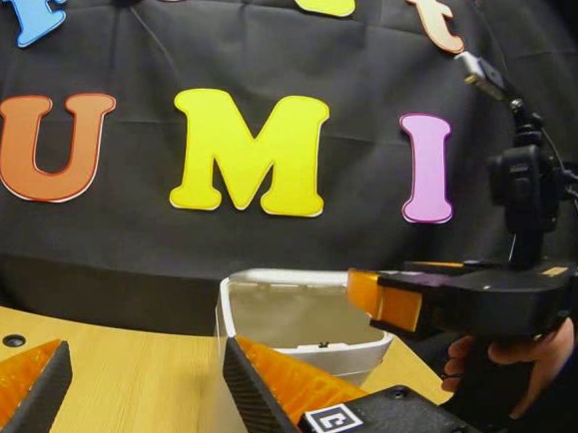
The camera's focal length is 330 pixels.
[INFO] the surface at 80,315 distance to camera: 56.7 centimetres
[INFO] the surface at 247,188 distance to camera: 63.6 centimetres
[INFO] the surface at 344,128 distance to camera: 69.1 centimetres
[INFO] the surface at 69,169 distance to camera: 52.7 centimetres
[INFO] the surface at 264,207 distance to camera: 65.2 centimetres
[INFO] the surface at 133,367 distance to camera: 47.4 centimetres
